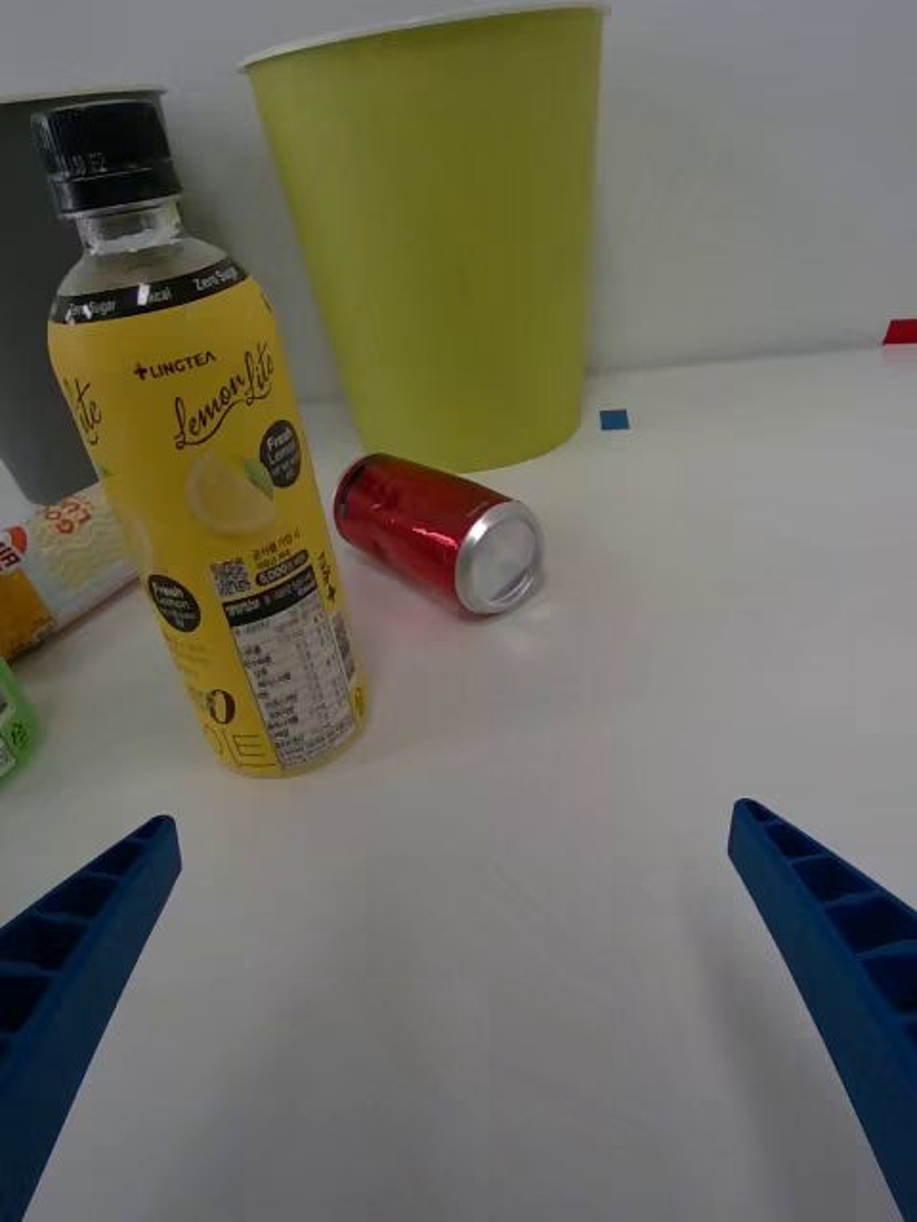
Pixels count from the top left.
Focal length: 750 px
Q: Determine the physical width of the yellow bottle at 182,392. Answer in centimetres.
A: 5.8 centimetres
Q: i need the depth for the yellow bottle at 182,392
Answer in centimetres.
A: 19.3 centimetres
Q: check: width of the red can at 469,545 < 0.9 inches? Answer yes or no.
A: no
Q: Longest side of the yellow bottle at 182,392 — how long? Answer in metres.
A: 0.203 metres
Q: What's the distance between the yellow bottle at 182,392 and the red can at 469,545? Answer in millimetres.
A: 147 millimetres
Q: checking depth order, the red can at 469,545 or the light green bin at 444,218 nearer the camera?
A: the red can
